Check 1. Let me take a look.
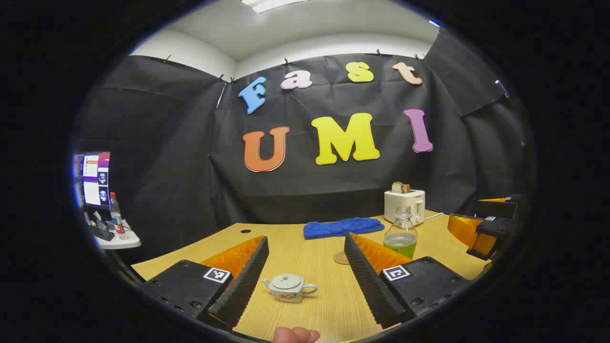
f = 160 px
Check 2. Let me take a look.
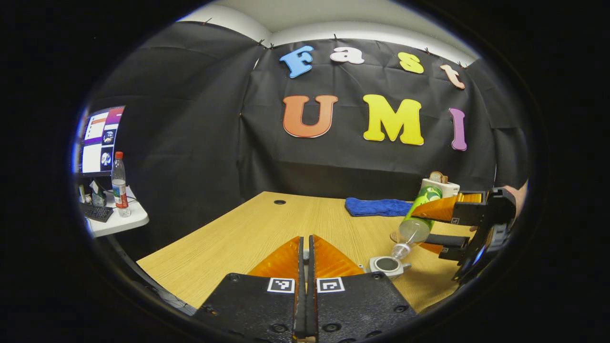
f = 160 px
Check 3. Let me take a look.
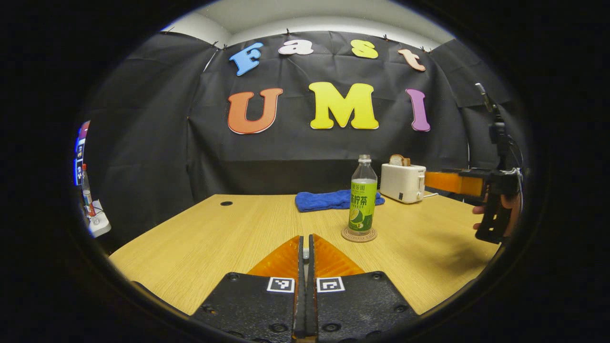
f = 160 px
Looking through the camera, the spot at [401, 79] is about 22.8 inches away.
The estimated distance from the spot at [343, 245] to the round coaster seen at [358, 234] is 2.0 inches.
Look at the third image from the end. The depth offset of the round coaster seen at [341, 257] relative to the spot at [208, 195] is -18.6 inches.
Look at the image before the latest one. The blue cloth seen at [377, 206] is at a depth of 21.5 inches.
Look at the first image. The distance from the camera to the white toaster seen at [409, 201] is 17.8 inches.
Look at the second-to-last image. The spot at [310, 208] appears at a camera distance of 22.9 inches.
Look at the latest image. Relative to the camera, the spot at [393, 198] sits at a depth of 21.3 inches.
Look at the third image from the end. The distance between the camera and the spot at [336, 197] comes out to 28.3 inches.
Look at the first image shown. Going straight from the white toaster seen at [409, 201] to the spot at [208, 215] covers 42.1 inches.
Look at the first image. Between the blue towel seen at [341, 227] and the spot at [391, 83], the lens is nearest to the blue towel seen at [341, 227].
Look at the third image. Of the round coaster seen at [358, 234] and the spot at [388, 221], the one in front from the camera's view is the round coaster seen at [358, 234].
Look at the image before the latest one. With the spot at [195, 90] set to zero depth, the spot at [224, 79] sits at 4.9 inches.
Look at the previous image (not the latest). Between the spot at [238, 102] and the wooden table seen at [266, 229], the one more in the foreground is the wooden table seen at [266, 229].
